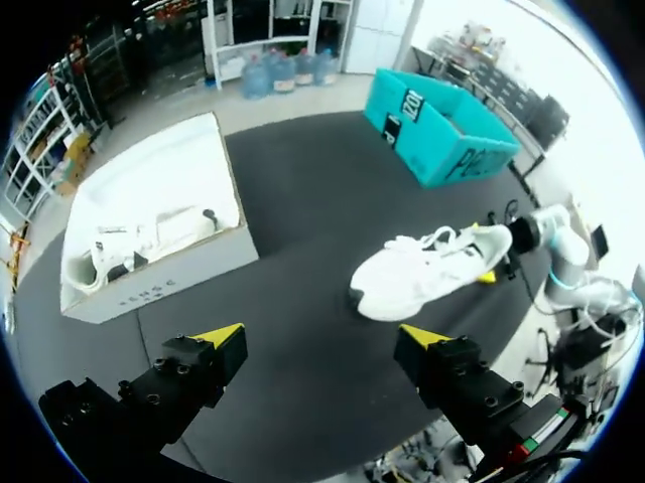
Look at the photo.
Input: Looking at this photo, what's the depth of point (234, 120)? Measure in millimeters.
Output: About 1562 mm.
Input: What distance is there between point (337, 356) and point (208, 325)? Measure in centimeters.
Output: Roughly 18.9 cm.
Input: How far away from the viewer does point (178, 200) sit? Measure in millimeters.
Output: It's about 223 mm away.
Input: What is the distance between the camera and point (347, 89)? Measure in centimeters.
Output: About 200.4 cm.
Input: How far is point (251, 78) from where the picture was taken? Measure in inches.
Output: Roughly 59.0 in.
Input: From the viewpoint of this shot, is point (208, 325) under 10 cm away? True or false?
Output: false
